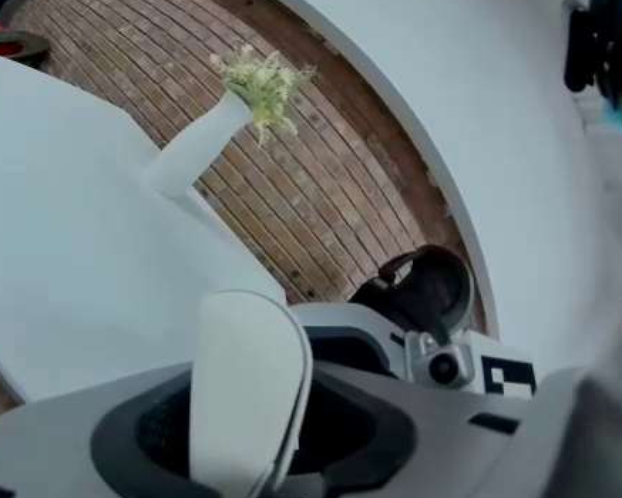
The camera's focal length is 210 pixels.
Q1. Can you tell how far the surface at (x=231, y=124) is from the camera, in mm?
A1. Depth: 360 mm.

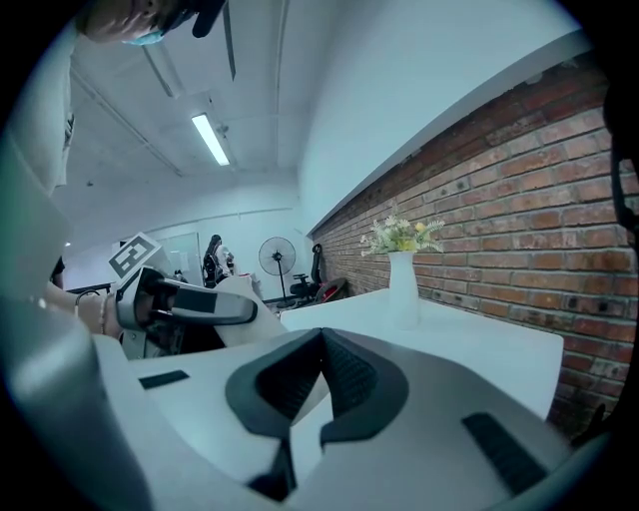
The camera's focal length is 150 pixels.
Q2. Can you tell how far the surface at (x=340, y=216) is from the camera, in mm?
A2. Depth: 1670 mm.

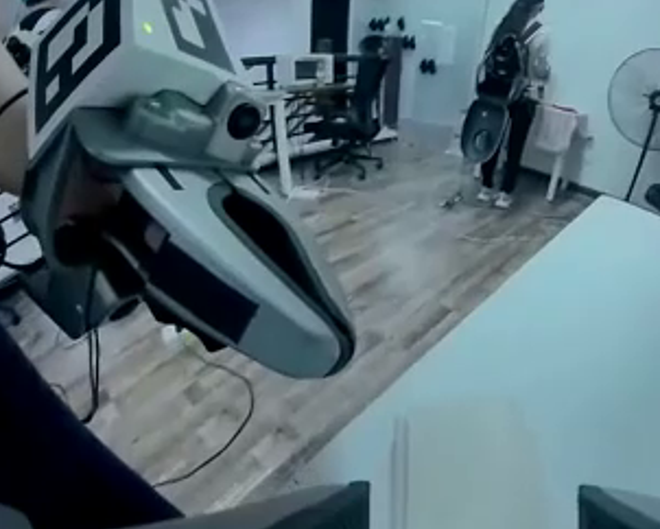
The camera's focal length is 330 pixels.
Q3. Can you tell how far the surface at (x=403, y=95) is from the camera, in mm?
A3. Depth: 4401 mm.

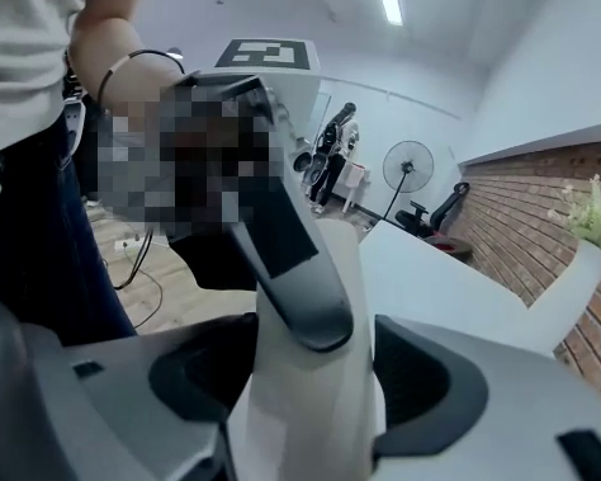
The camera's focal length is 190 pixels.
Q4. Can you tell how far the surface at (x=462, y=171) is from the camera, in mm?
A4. Depth: 2182 mm.

